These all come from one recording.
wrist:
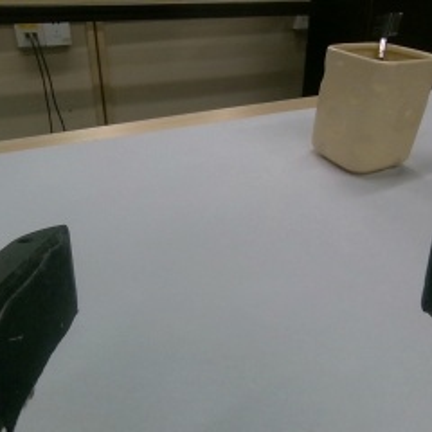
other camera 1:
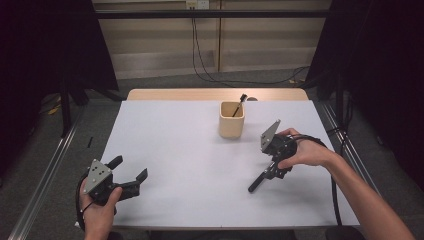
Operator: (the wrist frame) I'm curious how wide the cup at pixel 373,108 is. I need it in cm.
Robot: 10.0 centimetres
